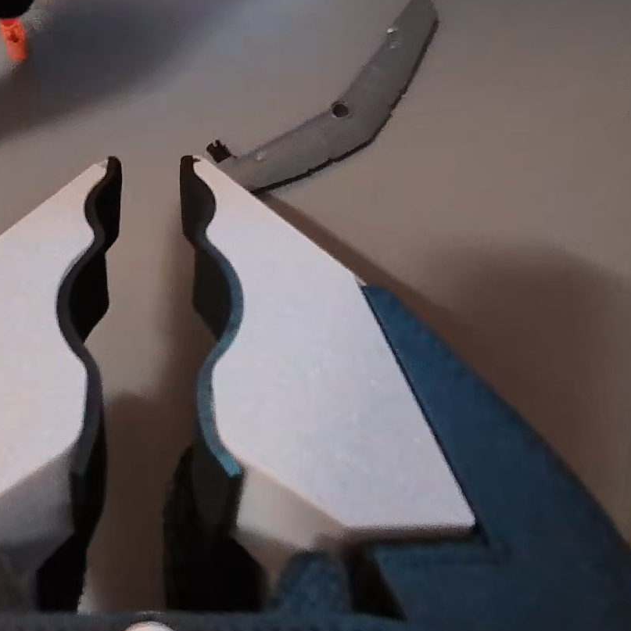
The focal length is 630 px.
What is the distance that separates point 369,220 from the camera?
19.9 cm

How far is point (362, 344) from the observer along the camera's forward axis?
90mm

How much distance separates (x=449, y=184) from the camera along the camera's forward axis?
20.9 cm

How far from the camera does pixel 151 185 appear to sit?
186 mm

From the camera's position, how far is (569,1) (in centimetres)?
24.2

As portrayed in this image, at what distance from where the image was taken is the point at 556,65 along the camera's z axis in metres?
0.232

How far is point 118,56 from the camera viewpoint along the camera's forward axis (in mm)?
197
